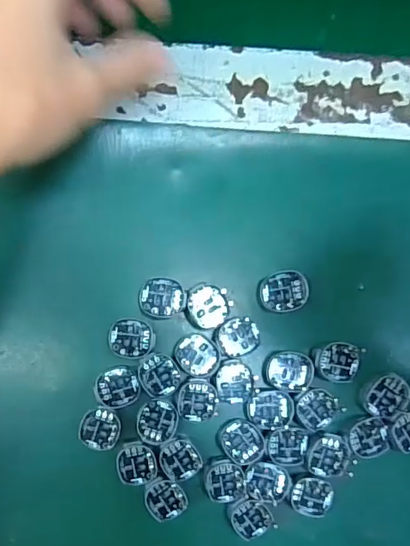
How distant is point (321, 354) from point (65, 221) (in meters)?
0.184

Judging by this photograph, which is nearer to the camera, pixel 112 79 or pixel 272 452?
pixel 112 79

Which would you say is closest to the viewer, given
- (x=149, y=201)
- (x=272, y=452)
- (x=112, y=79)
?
(x=112, y=79)

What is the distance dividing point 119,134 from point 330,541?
293 mm

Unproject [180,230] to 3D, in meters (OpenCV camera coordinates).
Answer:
(-0.018, -0.025, 0.321)

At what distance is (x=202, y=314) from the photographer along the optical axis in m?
0.293

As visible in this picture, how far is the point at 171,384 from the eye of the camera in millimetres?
284

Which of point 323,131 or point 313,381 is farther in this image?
point 323,131

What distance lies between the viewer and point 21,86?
0.691 feet

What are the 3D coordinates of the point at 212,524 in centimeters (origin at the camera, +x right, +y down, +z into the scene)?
(0.6, 16.6, 28.1)

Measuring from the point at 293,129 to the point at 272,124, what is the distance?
0.014 metres

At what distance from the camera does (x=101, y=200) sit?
30.9cm

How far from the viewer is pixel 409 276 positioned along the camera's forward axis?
0.329 metres

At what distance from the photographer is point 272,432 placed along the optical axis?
287mm

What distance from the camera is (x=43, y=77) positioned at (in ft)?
0.715

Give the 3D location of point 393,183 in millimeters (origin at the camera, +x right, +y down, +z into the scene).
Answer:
(114, -50, 329)

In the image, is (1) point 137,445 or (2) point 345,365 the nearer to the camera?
(1) point 137,445

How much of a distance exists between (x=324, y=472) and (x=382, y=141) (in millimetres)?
209

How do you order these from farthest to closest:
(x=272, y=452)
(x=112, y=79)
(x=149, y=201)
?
(x=149, y=201)
(x=272, y=452)
(x=112, y=79)

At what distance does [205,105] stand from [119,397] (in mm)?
187

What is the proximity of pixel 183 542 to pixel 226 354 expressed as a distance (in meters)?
0.128

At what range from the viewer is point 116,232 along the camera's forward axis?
31.3 cm

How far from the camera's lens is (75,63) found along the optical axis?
23.4 centimetres
